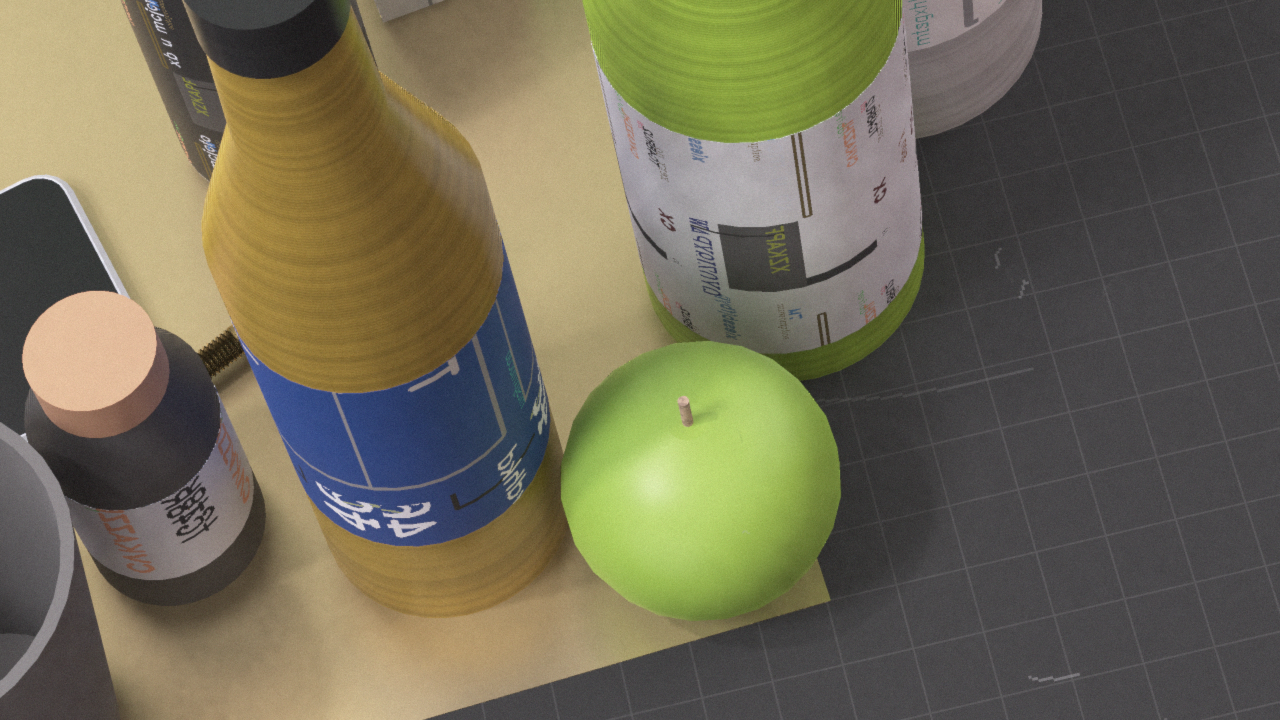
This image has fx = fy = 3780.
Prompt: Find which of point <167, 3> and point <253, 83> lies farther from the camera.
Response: point <167, 3>

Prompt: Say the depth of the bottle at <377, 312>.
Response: 76.3 cm

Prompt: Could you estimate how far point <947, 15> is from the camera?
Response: 89.1 cm

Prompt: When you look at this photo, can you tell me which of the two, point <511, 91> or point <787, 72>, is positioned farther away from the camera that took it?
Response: point <511, 91>

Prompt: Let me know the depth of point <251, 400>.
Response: 92.1 cm

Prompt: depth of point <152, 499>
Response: 85.0 cm

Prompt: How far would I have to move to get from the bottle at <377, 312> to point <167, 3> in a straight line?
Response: 13.7 cm

